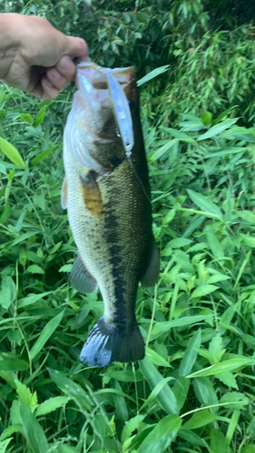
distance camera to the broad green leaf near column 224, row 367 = 25 in.
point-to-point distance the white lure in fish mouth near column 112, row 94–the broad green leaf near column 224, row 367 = 17 in.
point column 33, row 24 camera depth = 24 in.
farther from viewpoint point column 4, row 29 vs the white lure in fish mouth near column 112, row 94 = Point column 4, row 29.
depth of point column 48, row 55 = 24 in.
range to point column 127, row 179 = 21 in.
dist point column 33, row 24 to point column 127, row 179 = 11 in.
